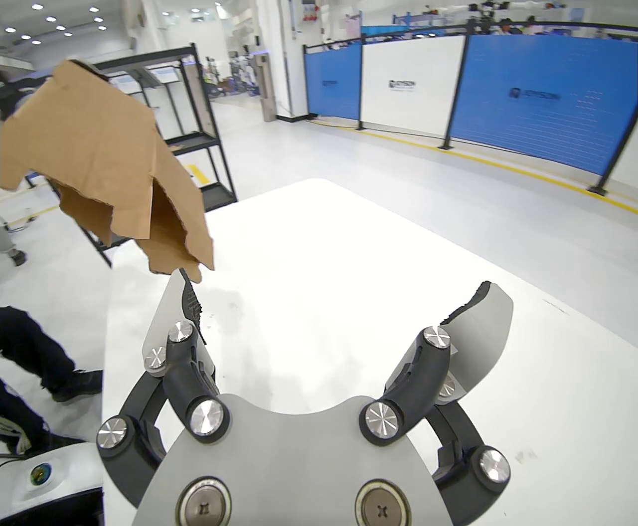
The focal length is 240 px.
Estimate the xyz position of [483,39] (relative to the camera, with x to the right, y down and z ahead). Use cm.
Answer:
(164.0, -202.7, 189.8)

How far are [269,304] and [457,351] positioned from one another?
0.326 metres

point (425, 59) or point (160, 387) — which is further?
point (425, 59)

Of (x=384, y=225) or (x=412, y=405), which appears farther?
(x=384, y=225)

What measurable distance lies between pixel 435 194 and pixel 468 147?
124.8 cm

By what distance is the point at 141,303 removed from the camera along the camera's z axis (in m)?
0.402

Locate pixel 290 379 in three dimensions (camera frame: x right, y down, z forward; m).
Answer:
(-0.018, 0.145, 0.290)

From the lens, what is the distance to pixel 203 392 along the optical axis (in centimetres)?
6.7

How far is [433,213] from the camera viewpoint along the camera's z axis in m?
1.654

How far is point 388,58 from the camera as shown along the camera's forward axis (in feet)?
8.947

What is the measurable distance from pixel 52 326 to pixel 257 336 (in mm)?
1475

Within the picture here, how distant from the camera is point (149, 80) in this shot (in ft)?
5.825

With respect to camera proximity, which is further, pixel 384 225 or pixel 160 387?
pixel 384 225

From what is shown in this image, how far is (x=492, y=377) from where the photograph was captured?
25.9 centimetres

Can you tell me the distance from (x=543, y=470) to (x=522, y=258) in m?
1.447

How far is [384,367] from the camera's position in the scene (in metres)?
0.286

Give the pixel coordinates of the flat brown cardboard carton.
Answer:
[108,149]

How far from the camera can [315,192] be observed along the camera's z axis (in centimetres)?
66.0
